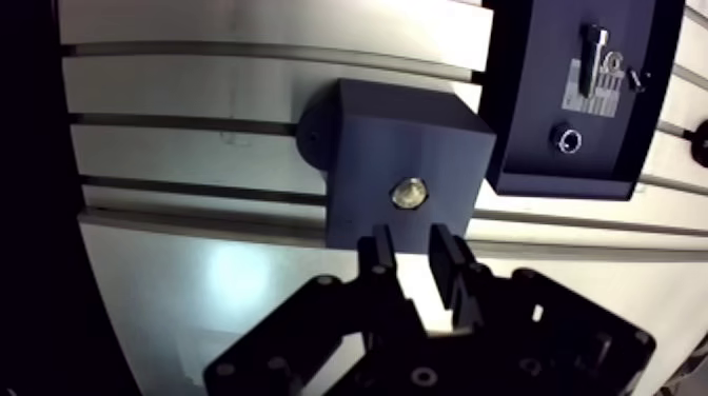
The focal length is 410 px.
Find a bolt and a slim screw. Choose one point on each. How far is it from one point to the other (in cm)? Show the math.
Bolt: at (409, 194), depth ≈ 19.6 cm
Slim screw: at (594, 47), depth ≈ 20.7 cm
Difference across the image ≈ 16.0 cm
Depth difference = 20.7 - 19.6 = 1.1 cm
Total distance = sqrt(difference across the image^2 + depth difference^2) = sqrt(16.0^2 + 1.1^2) = 16.0 cm
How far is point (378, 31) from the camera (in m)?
0.22
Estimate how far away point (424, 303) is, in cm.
32.1
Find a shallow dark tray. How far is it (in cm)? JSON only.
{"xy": [532, 105], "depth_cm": 23.7}
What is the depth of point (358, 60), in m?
0.24
